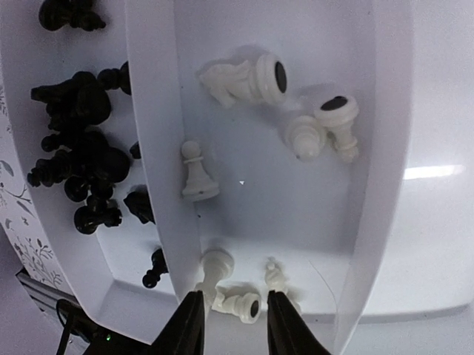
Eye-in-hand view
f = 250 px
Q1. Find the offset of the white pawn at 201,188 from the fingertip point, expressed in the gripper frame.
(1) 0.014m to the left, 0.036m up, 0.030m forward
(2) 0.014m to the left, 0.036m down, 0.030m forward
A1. 1

